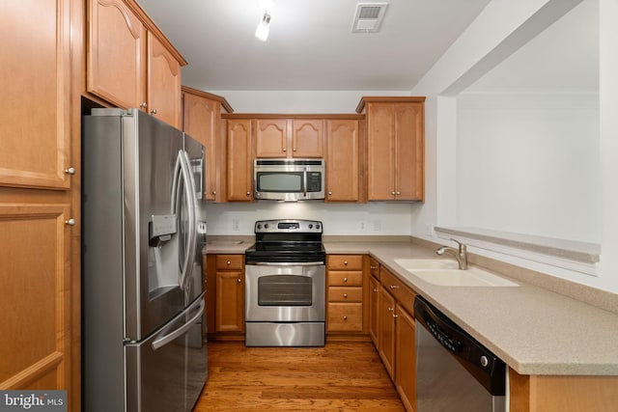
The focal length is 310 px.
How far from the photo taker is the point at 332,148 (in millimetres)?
3174

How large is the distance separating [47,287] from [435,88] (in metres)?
2.98

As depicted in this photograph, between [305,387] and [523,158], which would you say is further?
[523,158]

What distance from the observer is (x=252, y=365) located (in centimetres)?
252

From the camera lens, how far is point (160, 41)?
1.84 metres

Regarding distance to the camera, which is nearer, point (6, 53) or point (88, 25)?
point (6, 53)

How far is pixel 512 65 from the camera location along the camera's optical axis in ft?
8.79

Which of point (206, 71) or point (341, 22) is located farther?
point (206, 71)

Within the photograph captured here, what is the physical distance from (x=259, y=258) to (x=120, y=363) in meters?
1.58

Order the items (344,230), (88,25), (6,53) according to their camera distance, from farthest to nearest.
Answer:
(344,230)
(88,25)
(6,53)

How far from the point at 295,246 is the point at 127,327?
6.70ft

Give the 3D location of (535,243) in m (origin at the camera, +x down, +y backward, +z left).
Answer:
(0.20, -1.59, -1.17)

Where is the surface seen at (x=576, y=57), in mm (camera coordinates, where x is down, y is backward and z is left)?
(-1259, -2594, -2268)

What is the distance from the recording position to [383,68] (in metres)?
2.83

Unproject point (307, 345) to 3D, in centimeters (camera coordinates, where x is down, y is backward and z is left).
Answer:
(129, -281, 1)

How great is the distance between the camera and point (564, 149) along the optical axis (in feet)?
10.7

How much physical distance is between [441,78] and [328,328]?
8.03 ft

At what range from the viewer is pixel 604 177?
1227 mm

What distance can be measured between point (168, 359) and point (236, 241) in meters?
1.84

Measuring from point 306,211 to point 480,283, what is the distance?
1960 mm

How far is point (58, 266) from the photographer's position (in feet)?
3.74

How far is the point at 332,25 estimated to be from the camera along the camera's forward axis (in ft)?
6.96

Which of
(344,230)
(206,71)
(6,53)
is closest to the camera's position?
(6,53)
